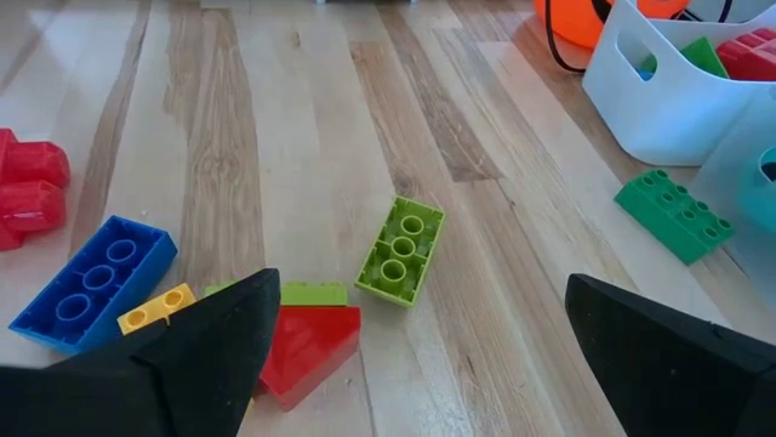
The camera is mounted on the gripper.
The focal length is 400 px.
1. Horizontally, is the blue brick near (90, 273) to the left or right of the gripper in the frame?
Left.
2. Would a person carrying the blue brick near (90, 273) over to the light green brick near (400, 248) have to move it toward the right or the left side of the photo?
Right.
3. Relative to the blue brick near (90, 273), tell me if the red wedge brick near (308, 346) is right or left in the image.
Right.
4. As seen in the frame, should the red wedge brick near (308, 346) be carried up or down to reach the light green brick near (400, 248)?
Up.
5. To land on the red wedge brick near (308, 346), should the blue brick near (90, 273) move up or down on screen?
Down.
